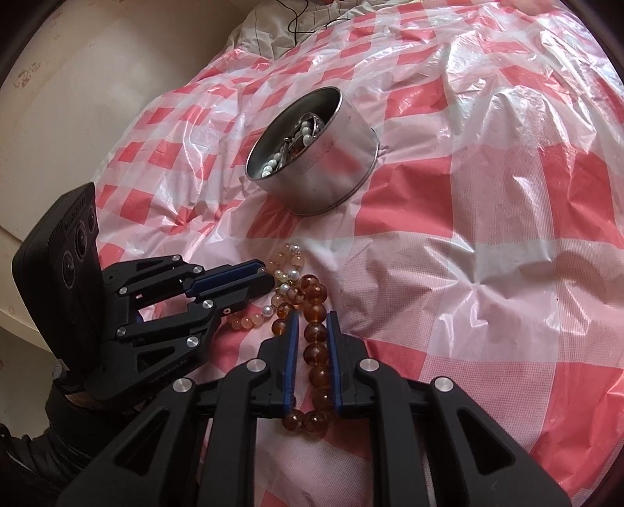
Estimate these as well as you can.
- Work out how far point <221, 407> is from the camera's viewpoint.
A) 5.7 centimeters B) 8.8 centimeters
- A) 5.7 centimeters
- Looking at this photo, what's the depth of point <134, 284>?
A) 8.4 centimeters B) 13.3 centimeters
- B) 13.3 centimeters
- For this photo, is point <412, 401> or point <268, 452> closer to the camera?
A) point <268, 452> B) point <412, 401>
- B) point <412, 401>
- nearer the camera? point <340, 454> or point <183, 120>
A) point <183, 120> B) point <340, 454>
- B) point <340, 454>
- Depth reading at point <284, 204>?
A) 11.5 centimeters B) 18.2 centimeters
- B) 18.2 centimeters
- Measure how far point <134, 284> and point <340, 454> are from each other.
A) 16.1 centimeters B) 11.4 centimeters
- A) 16.1 centimeters
